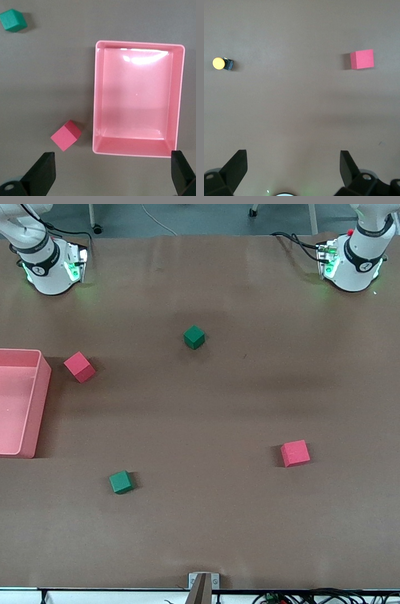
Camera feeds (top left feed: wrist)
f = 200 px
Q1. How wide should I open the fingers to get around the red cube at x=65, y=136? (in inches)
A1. 3.1

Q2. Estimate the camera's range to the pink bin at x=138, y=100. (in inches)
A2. 25.2

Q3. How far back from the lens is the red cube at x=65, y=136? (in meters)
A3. 0.601

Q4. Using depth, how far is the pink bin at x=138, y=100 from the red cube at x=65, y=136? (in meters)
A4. 0.252

